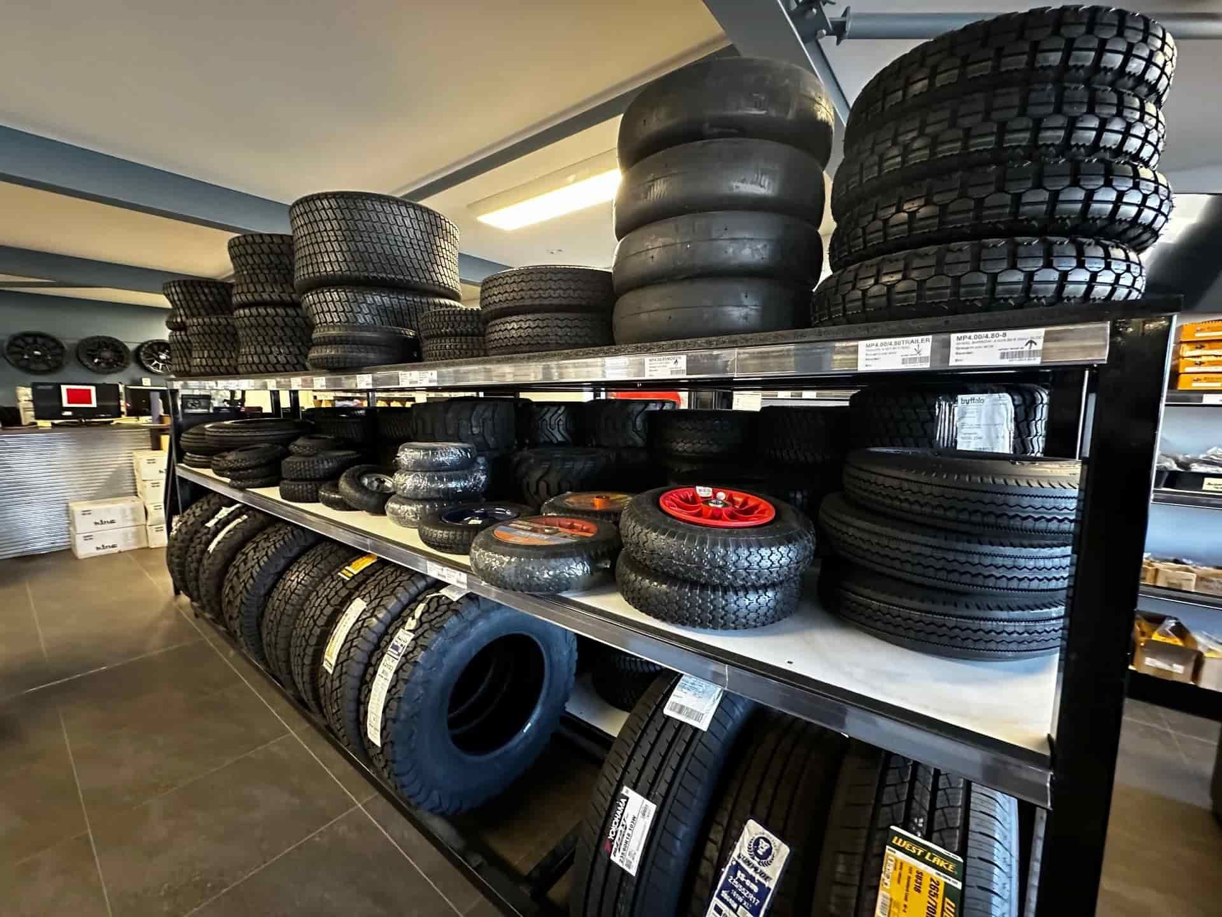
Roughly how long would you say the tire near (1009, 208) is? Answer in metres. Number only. 0.450
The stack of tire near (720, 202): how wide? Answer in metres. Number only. 0.345
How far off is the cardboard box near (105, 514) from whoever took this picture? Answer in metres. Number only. 3.264
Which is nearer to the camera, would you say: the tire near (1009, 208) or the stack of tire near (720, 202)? tire
